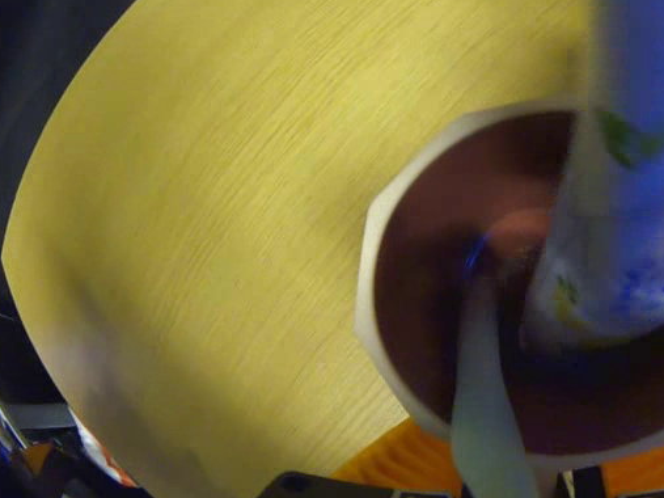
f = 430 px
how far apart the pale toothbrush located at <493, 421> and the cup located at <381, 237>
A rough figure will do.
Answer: 5 centimeters
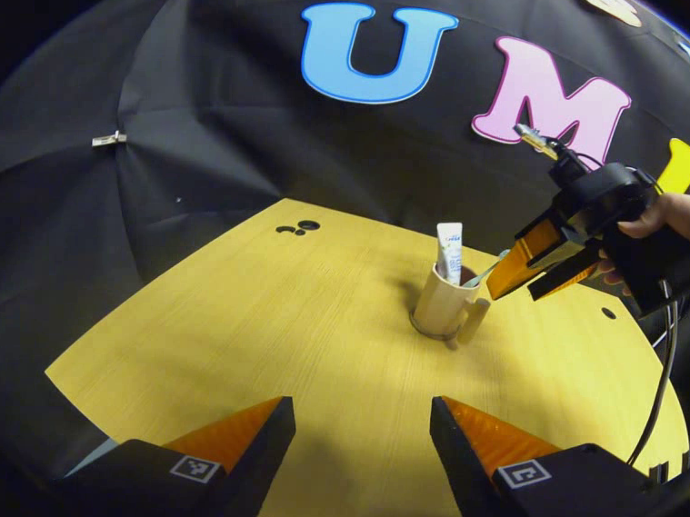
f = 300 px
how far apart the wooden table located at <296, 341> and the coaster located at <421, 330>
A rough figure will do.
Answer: 19 centimeters
